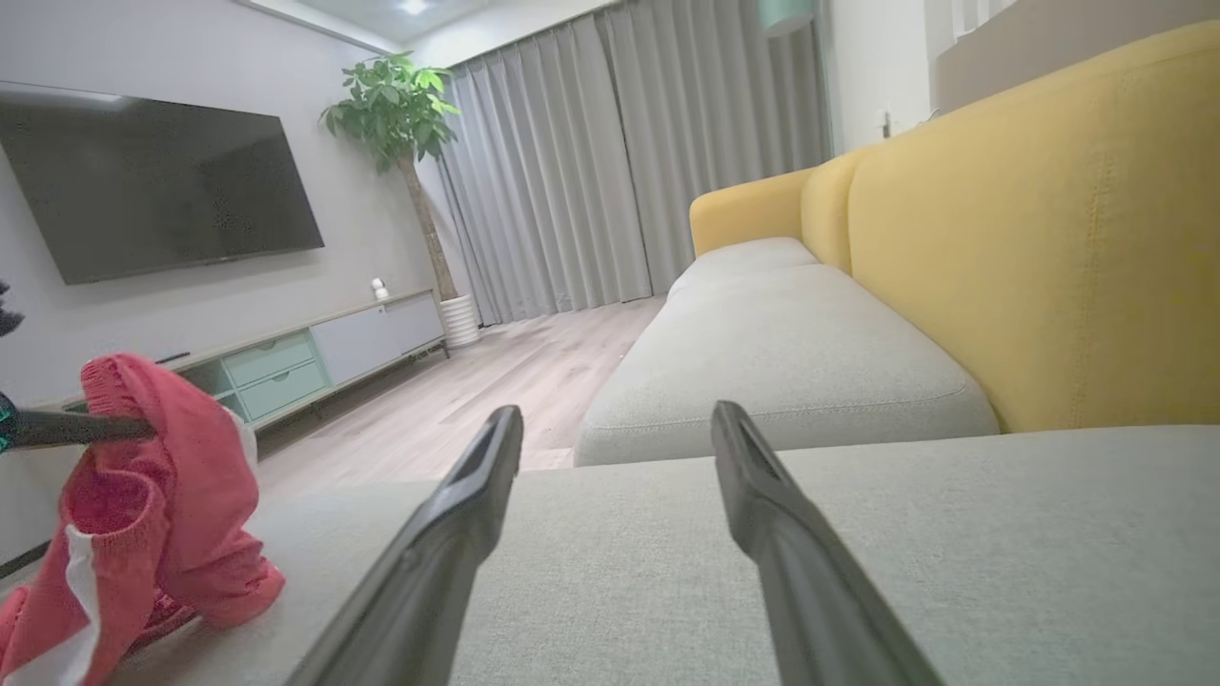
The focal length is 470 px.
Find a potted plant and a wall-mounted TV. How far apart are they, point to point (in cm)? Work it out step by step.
Potted plant: pixel (396, 108), depth ≈ 305.5 cm
Wall-mounted TV: pixel (163, 189), depth ≈ 197.1 cm
Offset across the image ≈ 110.2 cm
Depth offset = 305.5 - 197.1 = 108.4 cm
Distance = √(offset across the image² + depth offset²) = √(110.2² + 108.4²) = 154.6 cm
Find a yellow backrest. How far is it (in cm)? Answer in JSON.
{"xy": [1035, 206], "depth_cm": 47.9}
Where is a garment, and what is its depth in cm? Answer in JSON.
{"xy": [154, 560], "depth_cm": 30.5}
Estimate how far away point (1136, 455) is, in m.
0.331
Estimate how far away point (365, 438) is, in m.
1.998
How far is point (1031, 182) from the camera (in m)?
0.485
